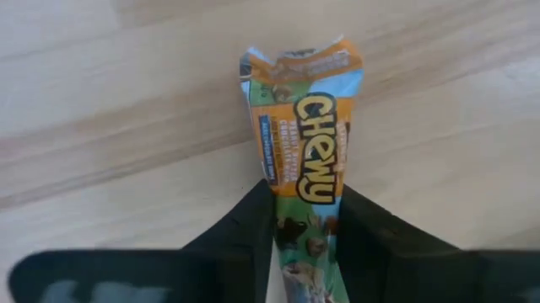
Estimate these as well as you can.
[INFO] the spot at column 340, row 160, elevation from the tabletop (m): 0.03
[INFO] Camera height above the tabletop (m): 0.10
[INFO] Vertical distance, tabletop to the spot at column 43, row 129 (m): 0.00
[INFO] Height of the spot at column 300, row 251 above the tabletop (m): 0.03
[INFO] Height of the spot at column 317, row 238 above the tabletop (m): 0.03
